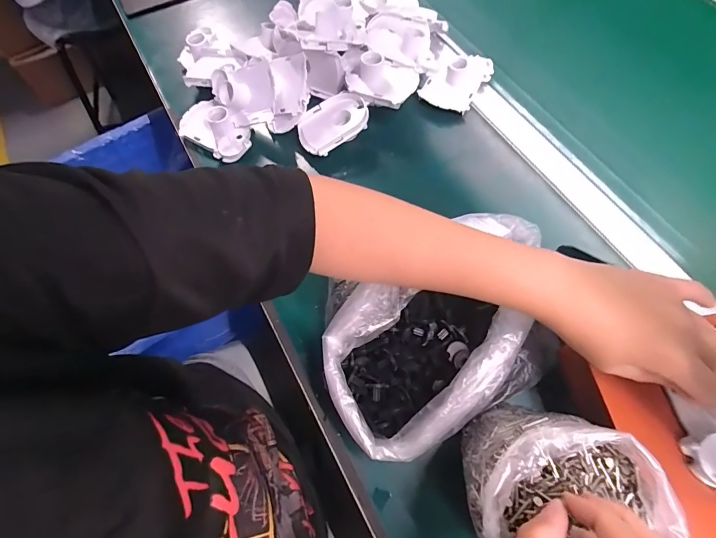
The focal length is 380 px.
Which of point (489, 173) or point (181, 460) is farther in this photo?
point (489, 173)

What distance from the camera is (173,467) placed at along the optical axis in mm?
194

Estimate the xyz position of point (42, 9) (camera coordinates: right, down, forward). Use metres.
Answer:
(-0.773, -0.635, 0.933)

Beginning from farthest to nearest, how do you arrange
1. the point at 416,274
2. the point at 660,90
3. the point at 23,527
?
1. the point at 660,90
2. the point at 416,274
3. the point at 23,527

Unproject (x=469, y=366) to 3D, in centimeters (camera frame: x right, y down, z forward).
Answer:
(8.5, 7.5, 29.1)

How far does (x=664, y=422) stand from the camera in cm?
26.5

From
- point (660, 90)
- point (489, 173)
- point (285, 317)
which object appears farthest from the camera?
point (660, 90)

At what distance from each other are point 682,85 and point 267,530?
204.1 centimetres

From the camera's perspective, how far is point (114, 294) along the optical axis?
19.1 centimetres

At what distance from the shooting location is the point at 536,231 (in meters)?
0.323

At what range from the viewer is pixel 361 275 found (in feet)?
0.949

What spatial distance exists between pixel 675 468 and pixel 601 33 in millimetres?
1660

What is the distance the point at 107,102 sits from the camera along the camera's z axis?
1.491 m

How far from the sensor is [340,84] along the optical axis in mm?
478

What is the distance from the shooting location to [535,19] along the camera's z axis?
4.556 feet

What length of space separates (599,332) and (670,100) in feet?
6.207

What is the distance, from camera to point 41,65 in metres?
1.376

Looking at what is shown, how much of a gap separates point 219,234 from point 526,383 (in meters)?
0.264

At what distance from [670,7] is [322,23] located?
1.539 meters

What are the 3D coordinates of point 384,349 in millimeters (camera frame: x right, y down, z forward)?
(23, 71, 334)

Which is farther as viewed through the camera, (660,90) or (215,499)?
(660,90)

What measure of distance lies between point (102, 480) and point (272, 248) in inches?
5.88
